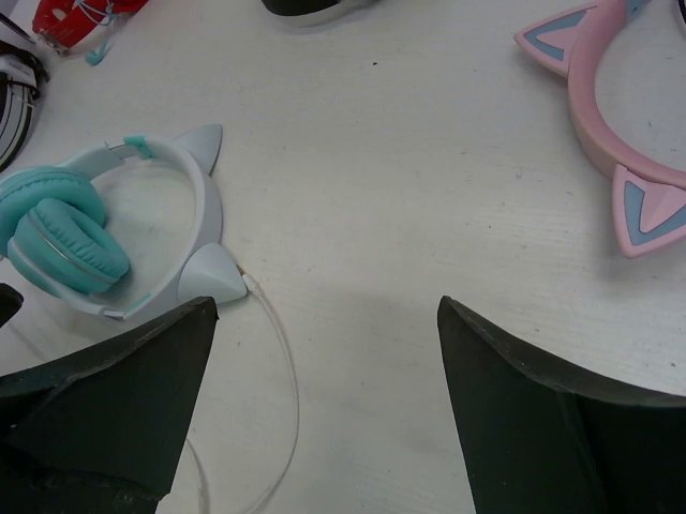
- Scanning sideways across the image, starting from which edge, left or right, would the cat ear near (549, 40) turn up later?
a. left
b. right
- a
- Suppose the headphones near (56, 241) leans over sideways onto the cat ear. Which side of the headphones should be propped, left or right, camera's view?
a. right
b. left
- a
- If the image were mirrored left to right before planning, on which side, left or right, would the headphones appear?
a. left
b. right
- b
